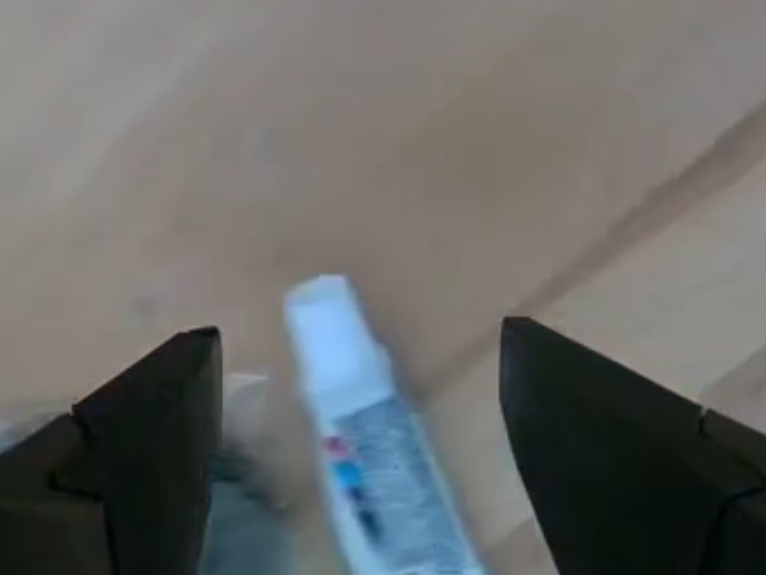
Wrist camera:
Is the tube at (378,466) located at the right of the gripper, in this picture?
Yes.
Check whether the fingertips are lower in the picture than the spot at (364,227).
Yes.
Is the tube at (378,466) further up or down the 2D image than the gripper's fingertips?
Down.
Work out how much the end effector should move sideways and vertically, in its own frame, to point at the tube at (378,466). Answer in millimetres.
Right: 11 mm / down: 60 mm.
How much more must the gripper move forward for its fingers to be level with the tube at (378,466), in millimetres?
Approx. 46 mm.
